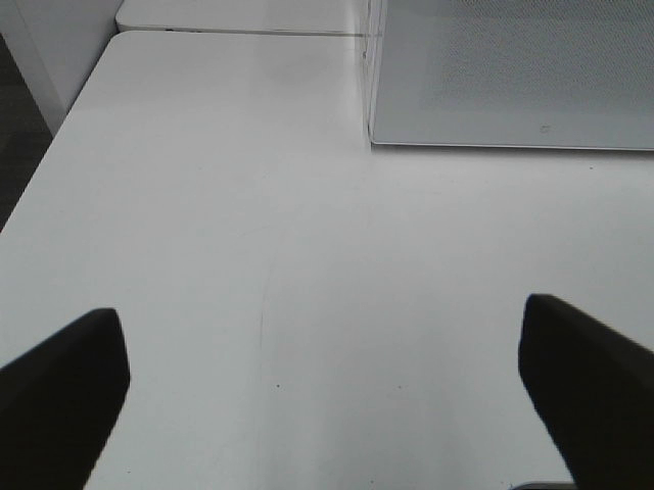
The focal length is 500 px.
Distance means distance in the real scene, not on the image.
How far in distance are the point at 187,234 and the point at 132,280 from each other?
0.063 metres

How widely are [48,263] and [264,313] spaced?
0.197 metres

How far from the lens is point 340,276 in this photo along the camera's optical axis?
437 millimetres

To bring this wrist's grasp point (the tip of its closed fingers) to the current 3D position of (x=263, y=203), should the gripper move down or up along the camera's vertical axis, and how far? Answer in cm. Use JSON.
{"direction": "up", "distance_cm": 5.0}

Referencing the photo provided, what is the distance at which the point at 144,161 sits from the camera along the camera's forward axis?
528 mm

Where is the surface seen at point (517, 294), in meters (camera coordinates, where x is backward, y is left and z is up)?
(-0.427, -0.162, -0.061)

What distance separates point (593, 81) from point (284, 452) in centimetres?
42.1

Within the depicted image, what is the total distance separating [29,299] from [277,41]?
0.444 m

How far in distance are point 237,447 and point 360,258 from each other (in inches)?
7.22

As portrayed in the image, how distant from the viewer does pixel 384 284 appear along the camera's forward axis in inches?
17.00

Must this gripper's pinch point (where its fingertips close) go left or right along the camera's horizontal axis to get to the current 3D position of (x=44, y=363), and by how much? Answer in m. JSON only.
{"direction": "left", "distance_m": 0.050}

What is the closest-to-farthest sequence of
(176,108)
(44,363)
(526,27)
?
1. (44,363)
2. (526,27)
3. (176,108)

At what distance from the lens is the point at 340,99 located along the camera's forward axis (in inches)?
23.70

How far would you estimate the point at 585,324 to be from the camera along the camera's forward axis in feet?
0.335

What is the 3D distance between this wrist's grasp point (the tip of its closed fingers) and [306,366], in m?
0.273

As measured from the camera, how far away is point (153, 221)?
1.560 ft

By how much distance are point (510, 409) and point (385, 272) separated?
0.469 feet

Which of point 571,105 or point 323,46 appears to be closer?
point 571,105

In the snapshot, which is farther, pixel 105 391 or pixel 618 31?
pixel 618 31

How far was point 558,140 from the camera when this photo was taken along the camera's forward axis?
528 millimetres

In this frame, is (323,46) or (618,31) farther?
(323,46)

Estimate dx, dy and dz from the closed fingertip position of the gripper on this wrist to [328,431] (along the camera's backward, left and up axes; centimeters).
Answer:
(-23.2, -0.2, -11.4)

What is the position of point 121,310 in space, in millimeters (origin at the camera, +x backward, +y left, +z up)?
(-413, 166, -72)

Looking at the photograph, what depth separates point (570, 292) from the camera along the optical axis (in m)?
0.428

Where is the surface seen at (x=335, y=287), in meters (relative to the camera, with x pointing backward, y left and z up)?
(-0.430, -0.009, -0.055)

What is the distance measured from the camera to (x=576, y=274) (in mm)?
440

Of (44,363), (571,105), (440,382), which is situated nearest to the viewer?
(44,363)
